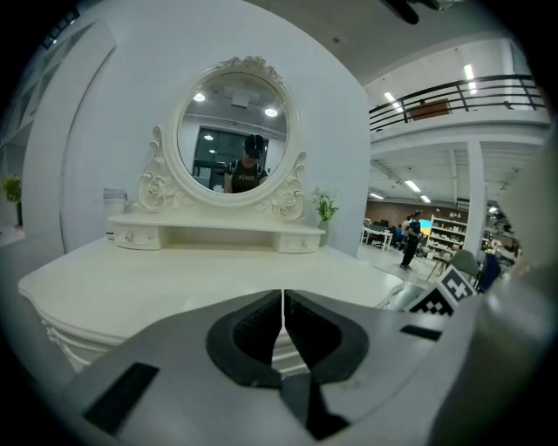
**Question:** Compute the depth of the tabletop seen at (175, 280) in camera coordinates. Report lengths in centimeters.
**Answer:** Its depth is about 21.2 centimeters.

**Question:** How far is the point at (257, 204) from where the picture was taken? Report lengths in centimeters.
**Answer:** It's 50.7 centimeters away.

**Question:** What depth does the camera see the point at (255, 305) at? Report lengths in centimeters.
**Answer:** It's 7.8 centimeters away.

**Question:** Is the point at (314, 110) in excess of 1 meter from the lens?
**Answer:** No.

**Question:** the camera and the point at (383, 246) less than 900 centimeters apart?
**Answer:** Yes.

